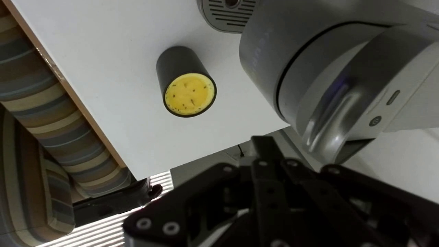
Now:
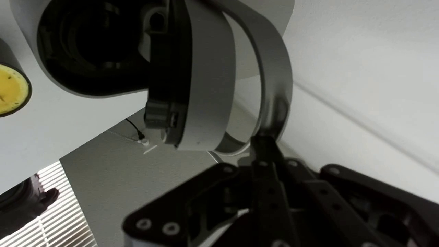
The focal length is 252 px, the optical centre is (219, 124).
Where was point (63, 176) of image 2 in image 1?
[168, 176]
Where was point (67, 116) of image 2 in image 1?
[211, 126]
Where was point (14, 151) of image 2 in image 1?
[166, 146]
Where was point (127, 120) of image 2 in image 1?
hidden
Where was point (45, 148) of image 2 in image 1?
[186, 149]
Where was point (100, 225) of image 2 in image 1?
hidden
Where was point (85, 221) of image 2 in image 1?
hidden
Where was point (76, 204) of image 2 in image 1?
hidden
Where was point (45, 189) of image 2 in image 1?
[153, 184]
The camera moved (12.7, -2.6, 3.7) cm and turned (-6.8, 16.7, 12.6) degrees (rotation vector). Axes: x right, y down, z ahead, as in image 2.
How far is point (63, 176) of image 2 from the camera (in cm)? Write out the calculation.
Match in image 1: (168, 176)
Lens distortion: small
Without the rotation = (168, 176) rotated by (6.8, -16.7, -12.6) degrees = (98, 168)
Disparity in x = 98 - 63 = 35 px
Pixels from centre = 98 - 219 = -121 px
Depth = (focal length * move right - pixels from centre * move ahead) / disparity = (252 * 12.7 - (-121) * 3.7) / 35 = (3200.4 - (-447.7)) / 35 = 3648.1 / 35 = 104.2 cm
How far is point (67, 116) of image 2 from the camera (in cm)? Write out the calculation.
Match in image 1: (211, 126)
Lens distortion: small
Without the rotation = (211, 126) rotated by (6.8, -16.7, -12.6) degrees = (132, 106)
Disparity in x = 132 - 67 = 65 px
Pixels from centre = 132 - 219 = -87 px
Depth = (focal length * move right - pixels from centre * move ahead) / disparity = (252 * 12.7 - (-87) * 3.7) / 65 = (3200.4 - (-321.9)) / 65 = 3522.3 / 65 = 54.2 cm
